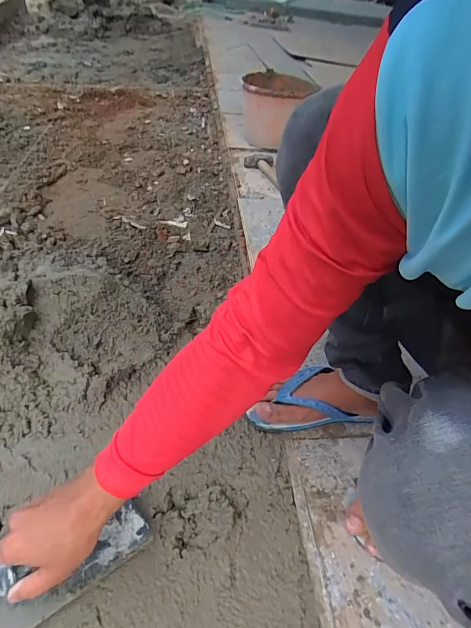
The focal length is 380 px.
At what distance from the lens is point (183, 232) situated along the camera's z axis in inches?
42.97

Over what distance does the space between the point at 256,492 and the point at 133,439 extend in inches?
9.75

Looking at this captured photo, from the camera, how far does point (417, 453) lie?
214mm

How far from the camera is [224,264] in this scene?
1018mm

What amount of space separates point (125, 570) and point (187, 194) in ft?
3.433

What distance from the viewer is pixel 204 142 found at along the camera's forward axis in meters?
1.562

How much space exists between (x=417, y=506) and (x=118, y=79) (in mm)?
2387

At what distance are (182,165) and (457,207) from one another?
52.11 inches

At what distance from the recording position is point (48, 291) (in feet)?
2.311

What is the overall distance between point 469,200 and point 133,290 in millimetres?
667

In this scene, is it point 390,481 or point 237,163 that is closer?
point 390,481

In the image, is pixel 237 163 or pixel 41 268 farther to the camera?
pixel 237 163

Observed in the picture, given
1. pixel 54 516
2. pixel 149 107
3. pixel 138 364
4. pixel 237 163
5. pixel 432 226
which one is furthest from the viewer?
pixel 149 107

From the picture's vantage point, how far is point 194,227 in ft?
3.697

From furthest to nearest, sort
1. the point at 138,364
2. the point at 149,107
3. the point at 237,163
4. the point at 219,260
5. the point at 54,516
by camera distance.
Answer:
the point at 149,107 > the point at 237,163 > the point at 219,260 > the point at 138,364 > the point at 54,516

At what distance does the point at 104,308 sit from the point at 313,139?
49.7 centimetres

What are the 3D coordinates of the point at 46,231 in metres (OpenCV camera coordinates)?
(-0.509, -0.221, 1.027)

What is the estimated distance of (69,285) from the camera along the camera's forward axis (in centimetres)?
71.6

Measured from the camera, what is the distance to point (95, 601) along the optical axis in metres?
0.446

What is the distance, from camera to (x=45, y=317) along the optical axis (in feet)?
2.242

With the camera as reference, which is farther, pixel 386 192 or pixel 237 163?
pixel 237 163

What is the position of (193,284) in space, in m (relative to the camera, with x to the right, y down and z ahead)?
(-0.104, -0.072, 0.934)

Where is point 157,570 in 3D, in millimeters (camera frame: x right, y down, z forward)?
(-96, 319, 474)
